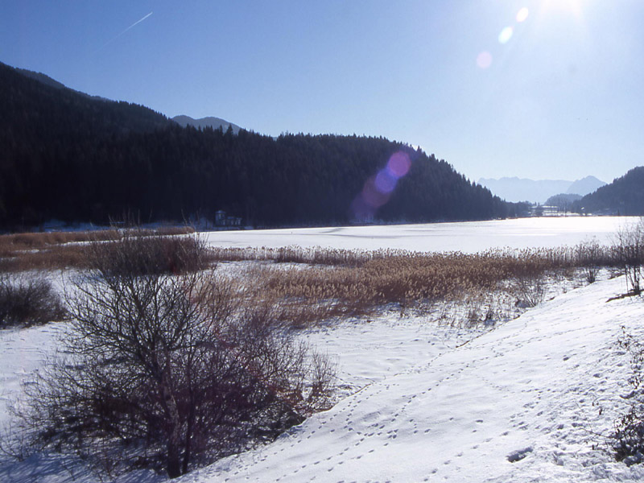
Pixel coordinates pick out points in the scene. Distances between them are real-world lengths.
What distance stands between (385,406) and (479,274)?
12.3 meters

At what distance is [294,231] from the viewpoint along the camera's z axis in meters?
65.6

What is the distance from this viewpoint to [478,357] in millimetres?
6852

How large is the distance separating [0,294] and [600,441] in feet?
46.5

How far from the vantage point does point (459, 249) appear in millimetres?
29203

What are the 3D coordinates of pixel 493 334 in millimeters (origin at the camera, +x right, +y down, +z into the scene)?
(3948, 2146, 8906)

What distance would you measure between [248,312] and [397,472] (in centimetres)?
581

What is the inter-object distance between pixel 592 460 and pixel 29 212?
3567 inches

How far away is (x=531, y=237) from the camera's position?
40875mm

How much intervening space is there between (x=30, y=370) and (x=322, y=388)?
5.99 m

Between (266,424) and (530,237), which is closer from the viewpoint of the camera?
(266,424)

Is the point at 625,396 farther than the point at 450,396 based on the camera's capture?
No

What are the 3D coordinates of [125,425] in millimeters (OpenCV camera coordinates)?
(-2699, 2533, 5312)

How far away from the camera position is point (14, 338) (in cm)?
979

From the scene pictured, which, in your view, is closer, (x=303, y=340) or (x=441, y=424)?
(x=441, y=424)

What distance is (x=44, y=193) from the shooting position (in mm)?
78375

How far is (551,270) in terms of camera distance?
61.0 feet

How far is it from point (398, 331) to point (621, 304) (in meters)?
4.97

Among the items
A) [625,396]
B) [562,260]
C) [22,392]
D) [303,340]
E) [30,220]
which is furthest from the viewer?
[30,220]

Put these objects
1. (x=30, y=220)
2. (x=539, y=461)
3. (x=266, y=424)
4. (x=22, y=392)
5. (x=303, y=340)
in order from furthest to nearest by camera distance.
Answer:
(x=30, y=220), (x=303, y=340), (x=22, y=392), (x=266, y=424), (x=539, y=461)

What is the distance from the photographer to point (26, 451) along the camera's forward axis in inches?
207

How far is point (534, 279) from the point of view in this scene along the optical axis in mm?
15875

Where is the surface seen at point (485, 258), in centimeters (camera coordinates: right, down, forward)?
(842, 85, 1983)
